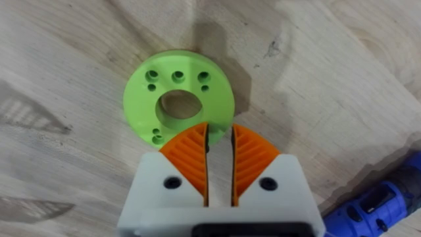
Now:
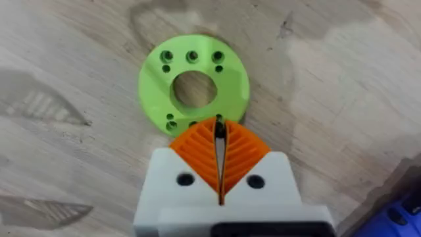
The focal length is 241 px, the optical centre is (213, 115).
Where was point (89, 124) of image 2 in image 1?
[70, 128]
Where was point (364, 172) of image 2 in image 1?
[331, 176]
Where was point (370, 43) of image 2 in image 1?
[351, 65]
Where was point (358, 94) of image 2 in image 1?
[334, 110]
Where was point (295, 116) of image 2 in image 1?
[275, 127]
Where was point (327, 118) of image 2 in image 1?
[304, 130]
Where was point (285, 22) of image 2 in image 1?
[273, 42]
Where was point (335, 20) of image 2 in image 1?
[322, 42]
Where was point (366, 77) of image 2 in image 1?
[343, 95]
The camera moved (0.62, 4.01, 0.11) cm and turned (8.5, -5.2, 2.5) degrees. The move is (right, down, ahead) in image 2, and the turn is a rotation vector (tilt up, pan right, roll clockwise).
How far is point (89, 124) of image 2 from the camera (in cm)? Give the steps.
In image 1: (70, 128)
Lens distortion: small
With the camera's turn undone = (70, 128) rotated by (-8.5, 5.2, -2.5) degrees = (97, 169)
Disparity in y = 169 − 124 = 45 px
Pixels from centre = 169 − 115 = 54 px
Depth = (focal length × move down − pixels from centre × move ahead) ÷ disparity = (241 × 4.01 − 54 × 0.11) ÷ 45 = (966.41 − 5.94) ÷ 45 = 960.47 ÷ 45 = 21.3 cm
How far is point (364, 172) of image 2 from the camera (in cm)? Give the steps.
In image 1: (331, 176)
Lens distortion: small
With the camera's turn undone = (331, 176) rotated by (-8.5, 5.2, -2.5) degrees = (370, 214)
Disparity in y = 214 − 172 = 42 px
Pixels from centre = 214 − 115 = 99 px
Depth = (focal length × move down − pixels from centre × move ahead) ÷ disparity = (241 × 4.01 − 99 × 0.11) ÷ 42 = (966.41 − 10.89) ÷ 42 = 955.52 ÷ 42 = 22.8 cm
